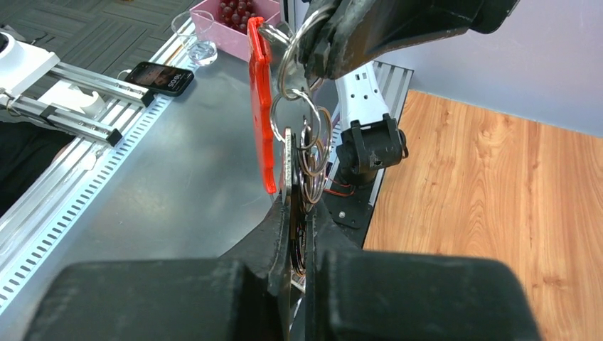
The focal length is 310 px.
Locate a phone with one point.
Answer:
(160, 78)

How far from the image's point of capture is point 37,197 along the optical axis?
0.55 m

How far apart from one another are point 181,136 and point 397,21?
1.917 feet

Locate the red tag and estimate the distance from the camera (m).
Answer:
(262,106), 0.151 m

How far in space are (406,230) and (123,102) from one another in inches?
24.81

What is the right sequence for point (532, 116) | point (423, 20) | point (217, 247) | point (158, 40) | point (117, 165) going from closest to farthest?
point (423, 20) → point (217, 247) → point (117, 165) → point (532, 116) → point (158, 40)

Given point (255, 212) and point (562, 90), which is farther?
point (562, 90)

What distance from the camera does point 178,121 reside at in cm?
63.0

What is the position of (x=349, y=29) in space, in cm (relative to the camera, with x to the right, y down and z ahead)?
(1.1, -3.0, 6.6)

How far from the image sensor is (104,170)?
57.2 cm

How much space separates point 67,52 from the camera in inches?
79.86

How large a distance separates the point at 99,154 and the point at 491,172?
74.3 centimetres

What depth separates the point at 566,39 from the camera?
523 mm

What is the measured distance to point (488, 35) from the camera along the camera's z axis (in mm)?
567

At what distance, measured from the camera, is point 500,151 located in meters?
0.58

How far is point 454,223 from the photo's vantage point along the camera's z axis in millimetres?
506

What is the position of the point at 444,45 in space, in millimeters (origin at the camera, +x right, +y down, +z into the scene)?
(298, -250, 616)

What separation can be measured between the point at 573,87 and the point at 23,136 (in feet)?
3.69

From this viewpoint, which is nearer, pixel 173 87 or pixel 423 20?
pixel 423 20
